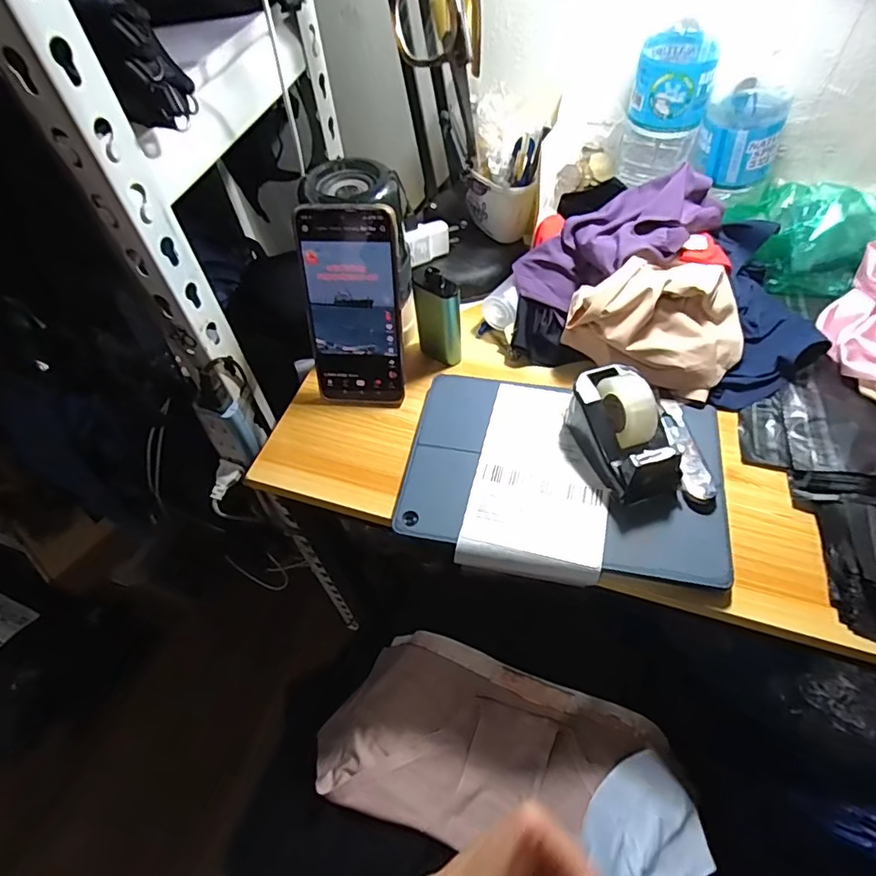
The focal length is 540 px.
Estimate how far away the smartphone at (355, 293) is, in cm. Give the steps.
Opposite edges: (345, 203), (353, 404)
Physical size across the view ≈ 16.5 cm
Size in pixels = √((353 − 345)² + (404 − 203)²) = 201 px
Distance from the camera = focal length × physical size / size in pixels = 540 × 16.5 / 201 = 44.3 cm
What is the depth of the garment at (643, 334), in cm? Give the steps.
Opposite edges: (561, 338), (744, 338)
Physical size across the view ≈ 15.4 cm
Size in pixels = 744 − 561 = 183 px
Distance from the camera = focal length × physical size / size in pixels = 540 × 15.4 / 183 = 45.4 cm
